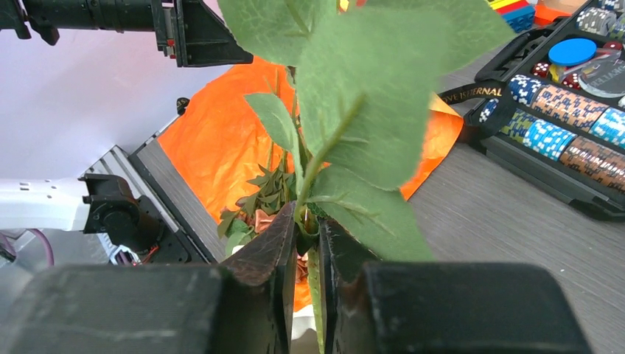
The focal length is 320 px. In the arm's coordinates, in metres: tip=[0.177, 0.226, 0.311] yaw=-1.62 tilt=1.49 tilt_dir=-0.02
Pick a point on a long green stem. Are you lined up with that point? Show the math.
Long green stem: at (315, 164)
Where the gripper would land if lowered straight down: (390, 324)
Offset right in the image ≈ 0.018 m (measured in the arm's xy plane; from this camera angle, the point appears left of the landing spot)
Offset up in the image ≈ -0.005 m (measured in the arm's xy plane; from this camera angle, the point appears above the landing spot)
Image right, in the arm's axes = (cos(yaw), sin(yaw)) = (cos(-1.62), sin(-1.62)) = (-0.049, -0.999)
Image up, in the arm's axes = (-sin(yaw), cos(yaw)) = (0.999, -0.049)
Move = offset right × image right + offset up × image up = 0.018 × (-0.049, -0.999) + (-0.005) × (0.999, -0.049) = (-0.006, -0.018) m
Target = tip + move = (0.177, 0.226) + (-0.006, -0.018) = (0.171, 0.208) m
Length of the move = √((-0.006)² + (-0.018)²) = 0.019 m
Lined up (within 0.02 m)? 0.019 < 0.02, so yes
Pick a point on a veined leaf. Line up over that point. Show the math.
Veined leaf: at (371, 210)
Where the gripper would land if lowered straight down: (390, 324)
Offset right in the image ≈ 0.033 m (measured in the arm's xy plane; from this camera angle, the point appears left of the landing spot)
Offset up in the image ≈ -0.016 m (measured in the arm's xy plane; from this camera angle, the point appears above the landing spot)
Image right, in the arm's axes = (cos(yaw), sin(yaw)) = (cos(-1.62), sin(-1.62)) = (-0.049, -0.999)
Image up, in the arm's axes = (-sin(yaw), cos(yaw)) = (0.999, -0.049)
Move = offset right × image right + offset up × image up = 0.033 × (-0.049, -0.999) + (-0.016) × (0.999, -0.049) = (-0.018, -0.032) m
Target = tip + move = (0.177, 0.226) + (-0.018, -0.032) = (0.159, 0.194) m
Length of the move = √((-0.018)² + (-0.032)²) = 0.037 m
Lined up before the move (within 0.02 m)? 0.037 ≥ 0.02, so no
